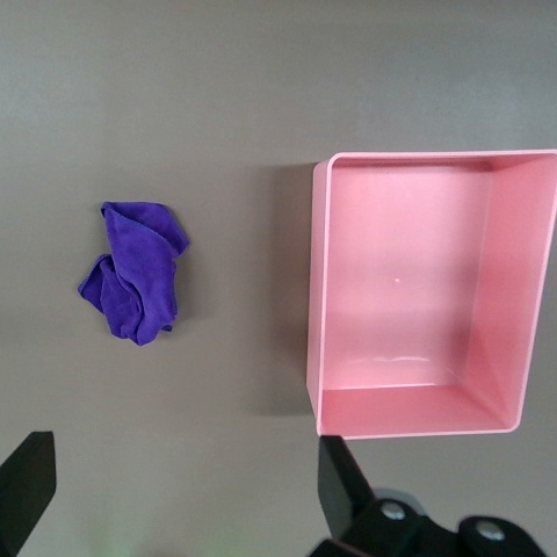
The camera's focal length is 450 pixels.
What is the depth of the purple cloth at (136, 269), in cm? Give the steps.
True size ≈ 16.4 cm
Edge pixels: (117, 335), (155, 204)
Size in pixels = √((155 - 117)² + (335 - 204)²) = 136 px
Depth = focal length · true size / size in pixels = 450 · 16.4 / 136 = 54.3 cm
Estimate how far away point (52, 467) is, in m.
0.15
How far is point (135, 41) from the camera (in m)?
0.49
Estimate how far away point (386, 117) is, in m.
0.52
